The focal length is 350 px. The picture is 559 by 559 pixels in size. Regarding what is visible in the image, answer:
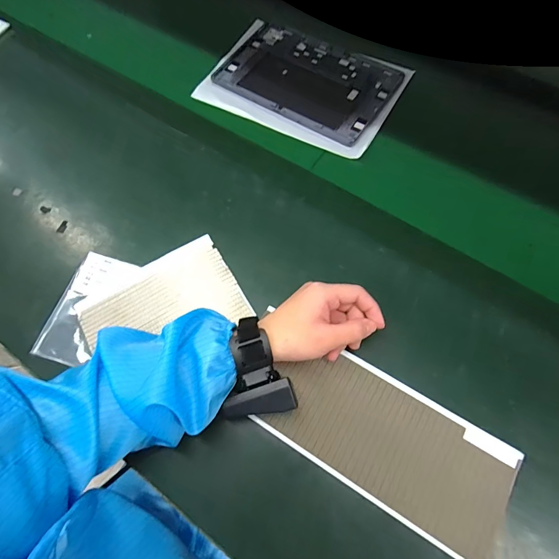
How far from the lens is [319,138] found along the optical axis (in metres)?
0.494

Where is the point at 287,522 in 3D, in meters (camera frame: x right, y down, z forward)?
(0.008, 0.219, 0.317)

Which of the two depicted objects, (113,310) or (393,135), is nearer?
(113,310)

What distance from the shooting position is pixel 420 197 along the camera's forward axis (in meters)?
0.490

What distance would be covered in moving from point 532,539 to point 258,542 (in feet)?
0.788

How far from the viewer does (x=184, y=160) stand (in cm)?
48.2

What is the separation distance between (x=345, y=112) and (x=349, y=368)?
1.221ft

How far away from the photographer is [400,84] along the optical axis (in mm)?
535

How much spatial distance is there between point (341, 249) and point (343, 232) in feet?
0.073

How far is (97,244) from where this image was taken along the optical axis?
1.461ft

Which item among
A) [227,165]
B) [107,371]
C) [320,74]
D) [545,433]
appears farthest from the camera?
[320,74]

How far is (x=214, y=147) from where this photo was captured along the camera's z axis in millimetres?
485

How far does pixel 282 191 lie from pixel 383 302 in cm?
18.8

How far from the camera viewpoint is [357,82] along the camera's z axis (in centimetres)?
54.1

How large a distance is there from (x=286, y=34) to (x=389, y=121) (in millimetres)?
403

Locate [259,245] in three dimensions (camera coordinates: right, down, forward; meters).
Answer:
(-0.025, -0.042, 0.438)

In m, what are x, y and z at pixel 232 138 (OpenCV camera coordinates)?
(-0.065, -0.196, 0.488)

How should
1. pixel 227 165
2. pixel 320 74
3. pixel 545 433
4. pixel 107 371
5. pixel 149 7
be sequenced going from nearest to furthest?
1. pixel 107 371
2. pixel 545 433
3. pixel 227 165
4. pixel 320 74
5. pixel 149 7

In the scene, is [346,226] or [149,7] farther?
[149,7]

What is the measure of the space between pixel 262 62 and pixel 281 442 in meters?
0.556

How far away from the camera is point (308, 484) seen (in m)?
0.328

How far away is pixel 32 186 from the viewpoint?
0.487m

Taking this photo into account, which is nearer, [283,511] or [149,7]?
[283,511]
